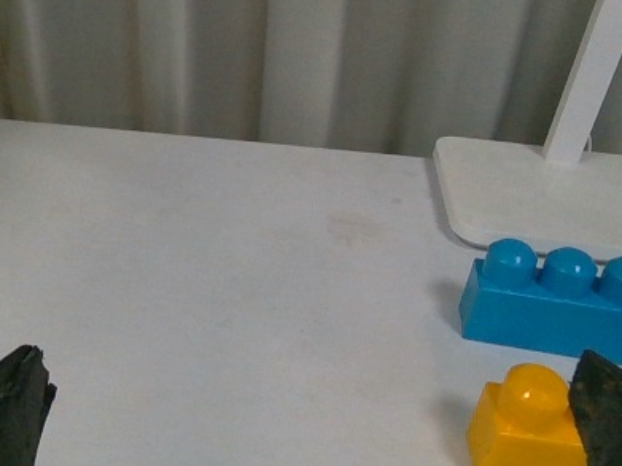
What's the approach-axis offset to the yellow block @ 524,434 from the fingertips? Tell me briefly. 11.6 cm along the approach axis.
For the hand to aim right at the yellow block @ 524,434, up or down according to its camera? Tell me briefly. Looks like down.
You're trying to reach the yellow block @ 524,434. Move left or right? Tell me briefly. Confirmed: right.
